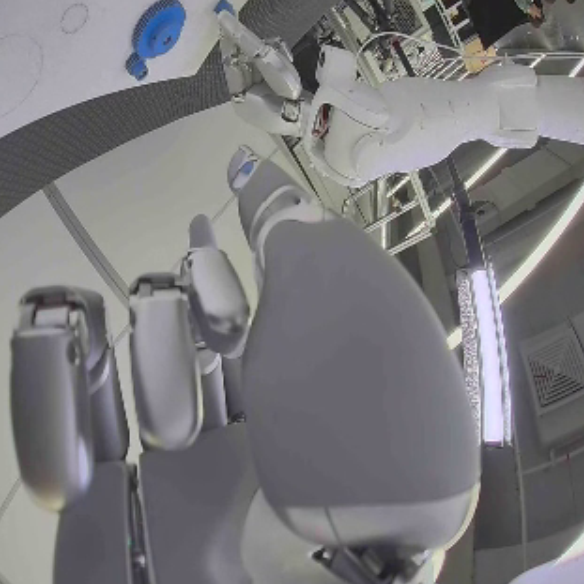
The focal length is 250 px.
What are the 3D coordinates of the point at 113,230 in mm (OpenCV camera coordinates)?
(-718, -193, 852)

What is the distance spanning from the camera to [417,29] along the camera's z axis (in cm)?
207.1

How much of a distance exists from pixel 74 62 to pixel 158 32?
0.288 feet

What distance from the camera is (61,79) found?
0.440 feet

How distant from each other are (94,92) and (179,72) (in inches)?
6.23

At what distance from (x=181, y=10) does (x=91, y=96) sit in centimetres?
12.6

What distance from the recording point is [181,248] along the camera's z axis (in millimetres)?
1144

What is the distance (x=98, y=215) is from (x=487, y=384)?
133.6 cm

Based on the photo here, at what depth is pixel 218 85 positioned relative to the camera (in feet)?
1.568

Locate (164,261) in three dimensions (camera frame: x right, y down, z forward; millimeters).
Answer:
(-597, -108, 1090)

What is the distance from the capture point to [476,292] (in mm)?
585

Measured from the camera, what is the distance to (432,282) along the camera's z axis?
2.624 m

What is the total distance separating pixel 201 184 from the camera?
1.138 metres

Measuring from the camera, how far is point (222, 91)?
1.723ft

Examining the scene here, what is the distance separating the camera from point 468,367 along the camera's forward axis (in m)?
0.556

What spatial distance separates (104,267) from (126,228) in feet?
0.535

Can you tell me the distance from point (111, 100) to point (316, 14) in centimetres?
53.3

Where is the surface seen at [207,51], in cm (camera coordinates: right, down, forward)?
(-13.0, -30.7, 31.7)
